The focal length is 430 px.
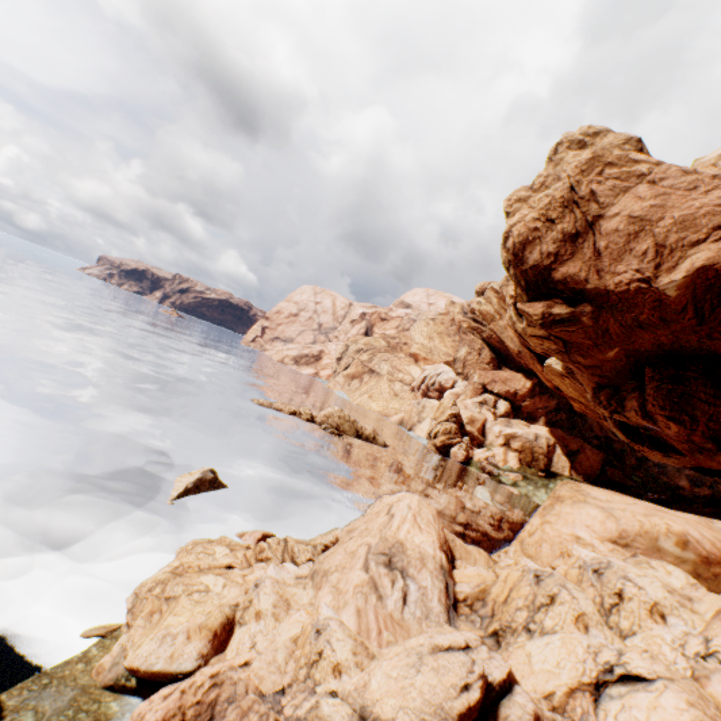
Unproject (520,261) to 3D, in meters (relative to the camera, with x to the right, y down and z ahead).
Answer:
(14.35, -9.00, 39.93)

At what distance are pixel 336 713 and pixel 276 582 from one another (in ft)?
12.5

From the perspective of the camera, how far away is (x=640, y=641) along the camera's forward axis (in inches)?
318

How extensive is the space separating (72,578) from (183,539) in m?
4.55

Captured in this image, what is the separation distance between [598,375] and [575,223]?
1467cm

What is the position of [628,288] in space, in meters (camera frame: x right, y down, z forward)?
(19.56, -5.30, 32.86)

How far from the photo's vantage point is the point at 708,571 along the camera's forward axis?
31.7 ft

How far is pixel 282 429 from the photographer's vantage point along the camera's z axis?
40.9 m

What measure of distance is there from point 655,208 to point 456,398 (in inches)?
1880

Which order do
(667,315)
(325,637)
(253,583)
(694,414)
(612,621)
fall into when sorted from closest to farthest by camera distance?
(325,637) → (612,621) → (253,583) → (667,315) → (694,414)

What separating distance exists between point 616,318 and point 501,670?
111 feet

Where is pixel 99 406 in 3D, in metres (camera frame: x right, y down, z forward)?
(-16.93, 2.97, 27.13)

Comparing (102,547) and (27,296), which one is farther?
(27,296)

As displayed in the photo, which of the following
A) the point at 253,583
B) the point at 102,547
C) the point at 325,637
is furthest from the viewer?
the point at 102,547

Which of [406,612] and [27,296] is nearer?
[406,612]

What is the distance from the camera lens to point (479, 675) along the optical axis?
21.3ft

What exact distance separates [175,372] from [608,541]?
4577cm

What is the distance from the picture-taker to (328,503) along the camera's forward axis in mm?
26494

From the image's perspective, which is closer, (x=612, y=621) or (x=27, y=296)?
(x=612, y=621)

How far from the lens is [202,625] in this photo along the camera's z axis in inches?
362

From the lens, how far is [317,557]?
1119 cm

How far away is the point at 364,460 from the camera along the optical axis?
41705 mm

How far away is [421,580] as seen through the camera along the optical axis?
935 cm
